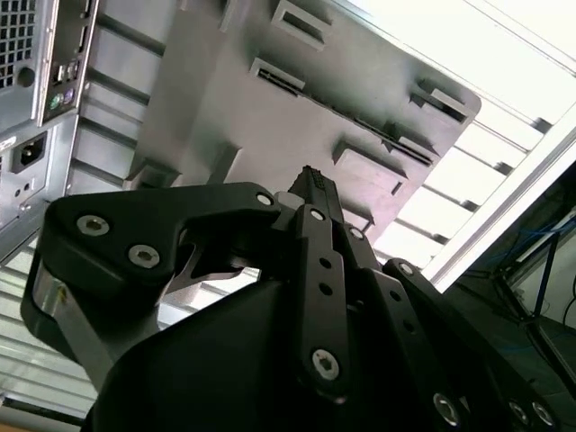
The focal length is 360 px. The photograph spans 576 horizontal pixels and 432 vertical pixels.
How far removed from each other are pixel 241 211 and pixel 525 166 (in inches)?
10.61

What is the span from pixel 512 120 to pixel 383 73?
0.350ft

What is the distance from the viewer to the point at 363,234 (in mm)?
134

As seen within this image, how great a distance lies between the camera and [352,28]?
0.23 m

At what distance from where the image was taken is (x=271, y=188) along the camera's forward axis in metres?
0.29

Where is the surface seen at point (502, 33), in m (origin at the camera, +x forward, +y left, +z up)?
(0.233, -0.142, 0.118)

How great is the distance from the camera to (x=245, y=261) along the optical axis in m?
0.11

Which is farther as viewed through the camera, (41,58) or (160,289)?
(41,58)

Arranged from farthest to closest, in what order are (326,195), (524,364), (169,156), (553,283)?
1. (524,364)
2. (553,283)
3. (169,156)
4. (326,195)

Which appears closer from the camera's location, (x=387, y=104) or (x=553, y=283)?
(x=387, y=104)

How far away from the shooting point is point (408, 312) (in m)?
0.09

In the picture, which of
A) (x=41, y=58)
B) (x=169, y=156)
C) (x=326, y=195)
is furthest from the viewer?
(x=169, y=156)

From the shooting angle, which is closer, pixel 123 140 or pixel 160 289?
pixel 160 289

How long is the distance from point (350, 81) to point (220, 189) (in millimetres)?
172

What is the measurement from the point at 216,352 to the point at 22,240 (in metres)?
0.28

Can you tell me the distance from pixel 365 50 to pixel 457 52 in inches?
2.48

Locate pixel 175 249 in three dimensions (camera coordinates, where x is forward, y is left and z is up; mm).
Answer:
(82, 26, -8)

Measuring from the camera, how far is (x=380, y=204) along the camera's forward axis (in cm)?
29.8

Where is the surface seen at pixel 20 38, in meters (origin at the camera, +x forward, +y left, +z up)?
(0.173, 0.131, 0.086)

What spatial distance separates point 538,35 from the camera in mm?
232

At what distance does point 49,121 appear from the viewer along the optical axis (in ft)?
0.76

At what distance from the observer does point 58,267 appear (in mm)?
73

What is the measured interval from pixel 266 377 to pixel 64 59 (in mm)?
238
